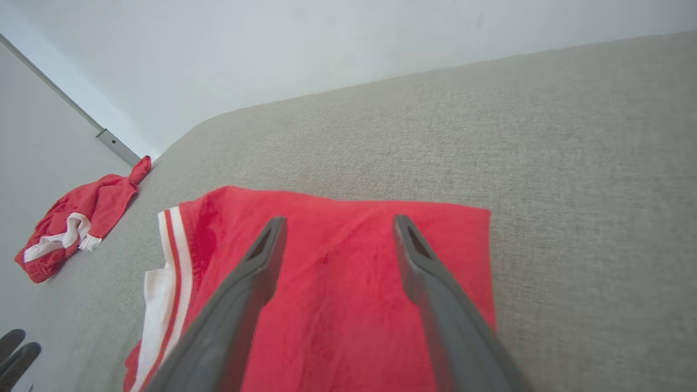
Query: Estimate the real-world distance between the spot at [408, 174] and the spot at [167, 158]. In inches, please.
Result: 17.5 in
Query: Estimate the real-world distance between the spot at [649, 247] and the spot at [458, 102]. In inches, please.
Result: 6.7 in
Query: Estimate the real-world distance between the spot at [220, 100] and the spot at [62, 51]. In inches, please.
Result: 22.5 in
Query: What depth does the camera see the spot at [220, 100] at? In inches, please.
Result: 26.2 in
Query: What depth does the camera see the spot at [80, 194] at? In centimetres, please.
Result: 40.0 cm
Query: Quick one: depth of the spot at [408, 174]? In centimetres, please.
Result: 19.4 cm
